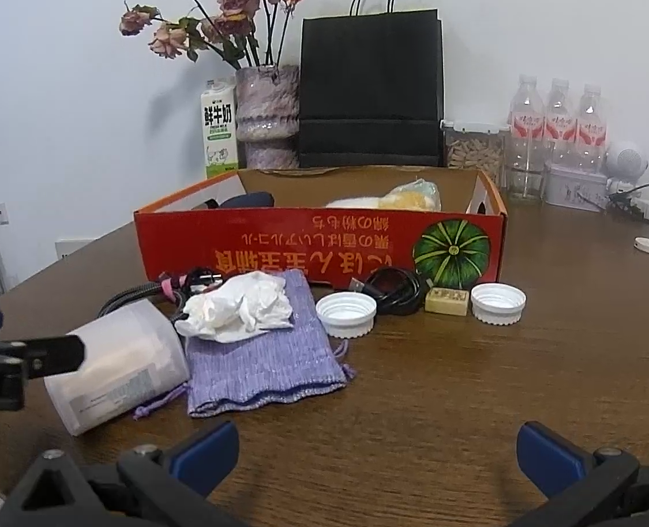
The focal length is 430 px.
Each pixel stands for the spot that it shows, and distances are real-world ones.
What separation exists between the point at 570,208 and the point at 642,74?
352 mm

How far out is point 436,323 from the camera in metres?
0.30

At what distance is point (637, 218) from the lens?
584 mm

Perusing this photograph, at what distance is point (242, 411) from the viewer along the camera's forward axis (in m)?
0.22

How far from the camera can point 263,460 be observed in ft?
0.62

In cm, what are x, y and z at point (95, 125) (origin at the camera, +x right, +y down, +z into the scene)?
(-67.2, -41.8, 108.1)

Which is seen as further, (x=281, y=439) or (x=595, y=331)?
(x=595, y=331)

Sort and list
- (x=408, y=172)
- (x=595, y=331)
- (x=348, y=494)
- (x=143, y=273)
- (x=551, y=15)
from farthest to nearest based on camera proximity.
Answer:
(x=551, y=15), (x=408, y=172), (x=143, y=273), (x=595, y=331), (x=348, y=494)

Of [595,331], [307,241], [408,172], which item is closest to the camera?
[595,331]

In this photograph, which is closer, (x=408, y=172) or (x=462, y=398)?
(x=462, y=398)

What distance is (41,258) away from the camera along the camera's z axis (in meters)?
1.38

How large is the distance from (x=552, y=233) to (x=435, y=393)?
1.212 ft

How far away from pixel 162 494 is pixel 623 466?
9.4 centimetres

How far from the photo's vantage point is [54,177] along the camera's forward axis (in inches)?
47.75

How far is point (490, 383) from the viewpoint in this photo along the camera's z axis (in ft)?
0.75

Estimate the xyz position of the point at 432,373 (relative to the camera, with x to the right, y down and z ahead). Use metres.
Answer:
(0.064, 0.066, 0.246)

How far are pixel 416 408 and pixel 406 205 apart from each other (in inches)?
8.86

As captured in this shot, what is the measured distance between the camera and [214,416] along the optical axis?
0.730 feet

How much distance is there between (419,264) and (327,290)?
0.266 ft

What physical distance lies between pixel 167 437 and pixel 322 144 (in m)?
0.65

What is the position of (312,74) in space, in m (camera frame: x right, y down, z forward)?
(-0.030, -0.350, 0.739)

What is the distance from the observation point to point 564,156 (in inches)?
26.24
